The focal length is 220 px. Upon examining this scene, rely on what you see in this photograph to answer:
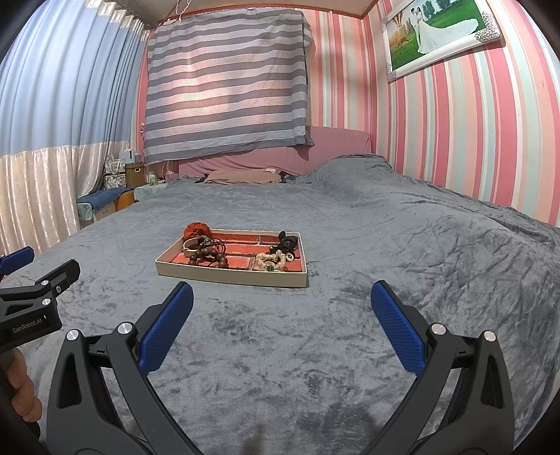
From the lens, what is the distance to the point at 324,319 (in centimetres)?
32.8

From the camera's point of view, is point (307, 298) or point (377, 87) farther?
point (377, 87)

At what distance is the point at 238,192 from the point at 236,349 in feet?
3.866

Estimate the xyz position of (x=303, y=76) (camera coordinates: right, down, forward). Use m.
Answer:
(0.223, -1.405, 1.725)

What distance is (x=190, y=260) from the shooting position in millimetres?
466

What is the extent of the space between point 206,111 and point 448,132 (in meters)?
2.058

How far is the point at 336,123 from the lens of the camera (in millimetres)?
2074

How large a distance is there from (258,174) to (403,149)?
50.57 inches

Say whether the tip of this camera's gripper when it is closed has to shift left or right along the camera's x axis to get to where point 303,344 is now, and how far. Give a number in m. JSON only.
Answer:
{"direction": "right", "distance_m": 0.033}

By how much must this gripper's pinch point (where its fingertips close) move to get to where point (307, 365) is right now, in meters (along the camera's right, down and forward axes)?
(0.036, 0.155, 0.114)

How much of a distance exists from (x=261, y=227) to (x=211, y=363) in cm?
54.8

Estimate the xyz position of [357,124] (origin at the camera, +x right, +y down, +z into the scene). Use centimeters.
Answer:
(84.3, -106.5, 208.0)

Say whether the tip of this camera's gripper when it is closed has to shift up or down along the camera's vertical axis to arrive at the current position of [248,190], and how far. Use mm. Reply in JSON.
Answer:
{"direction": "up", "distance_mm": 245}

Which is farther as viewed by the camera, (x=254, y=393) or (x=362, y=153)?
(x=362, y=153)

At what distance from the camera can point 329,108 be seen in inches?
79.61

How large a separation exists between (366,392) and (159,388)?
0.254m

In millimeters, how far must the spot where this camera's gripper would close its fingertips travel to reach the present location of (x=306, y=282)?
330

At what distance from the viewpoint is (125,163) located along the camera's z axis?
1.825m

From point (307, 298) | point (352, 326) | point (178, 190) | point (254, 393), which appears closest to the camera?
point (254, 393)

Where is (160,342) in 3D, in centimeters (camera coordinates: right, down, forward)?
(-4.9, 4.9, 6.9)

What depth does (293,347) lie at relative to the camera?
0.275 metres

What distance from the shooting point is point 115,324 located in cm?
25.8

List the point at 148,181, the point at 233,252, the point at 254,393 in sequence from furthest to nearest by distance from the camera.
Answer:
the point at 148,181
the point at 233,252
the point at 254,393

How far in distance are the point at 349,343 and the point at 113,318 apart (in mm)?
398

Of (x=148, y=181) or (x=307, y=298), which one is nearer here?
(x=307, y=298)

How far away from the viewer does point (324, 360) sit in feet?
0.822

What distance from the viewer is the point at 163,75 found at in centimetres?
166.8
